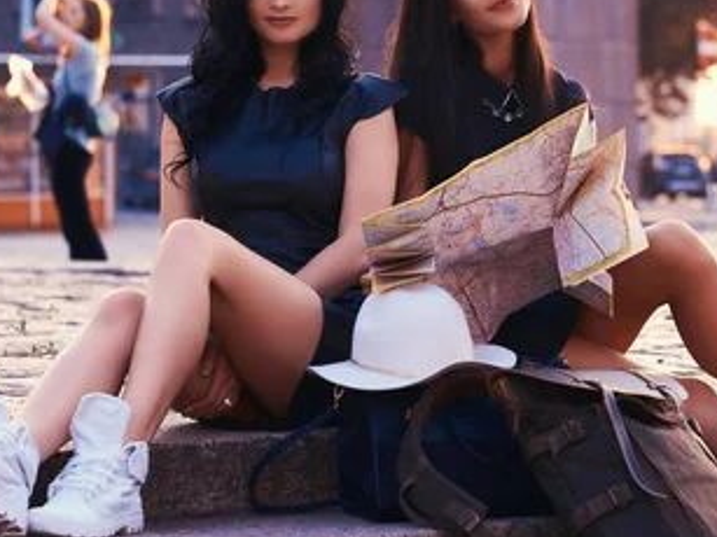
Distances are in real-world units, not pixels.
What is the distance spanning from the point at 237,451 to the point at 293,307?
1.11ft

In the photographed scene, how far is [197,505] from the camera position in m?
5.40

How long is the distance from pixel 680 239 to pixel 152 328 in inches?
49.6

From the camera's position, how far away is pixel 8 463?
4.92m

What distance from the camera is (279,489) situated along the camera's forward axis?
5.52 m

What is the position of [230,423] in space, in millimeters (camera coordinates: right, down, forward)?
(-292, 354, 5706)

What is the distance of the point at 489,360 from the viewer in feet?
17.2

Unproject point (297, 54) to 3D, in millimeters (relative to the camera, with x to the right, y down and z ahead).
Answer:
(-149, -525, 6136)

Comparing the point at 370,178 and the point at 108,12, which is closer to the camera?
the point at 370,178

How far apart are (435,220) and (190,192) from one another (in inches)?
36.9

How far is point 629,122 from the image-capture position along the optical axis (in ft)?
78.0

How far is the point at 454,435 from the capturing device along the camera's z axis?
5216 mm

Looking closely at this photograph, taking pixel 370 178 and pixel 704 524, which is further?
pixel 370 178

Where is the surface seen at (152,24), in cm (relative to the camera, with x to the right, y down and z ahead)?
(-426, -507, 5202)

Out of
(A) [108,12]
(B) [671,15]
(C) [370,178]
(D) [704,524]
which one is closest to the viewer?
(D) [704,524]

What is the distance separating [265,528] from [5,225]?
99.3ft

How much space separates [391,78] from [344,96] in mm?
200

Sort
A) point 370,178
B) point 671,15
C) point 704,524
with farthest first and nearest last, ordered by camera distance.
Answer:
point 671,15 → point 370,178 → point 704,524

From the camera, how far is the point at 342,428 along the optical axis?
539cm

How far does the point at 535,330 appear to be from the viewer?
5632 mm

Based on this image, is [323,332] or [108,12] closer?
[323,332]

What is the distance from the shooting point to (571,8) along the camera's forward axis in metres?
21.9

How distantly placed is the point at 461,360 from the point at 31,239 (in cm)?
2529
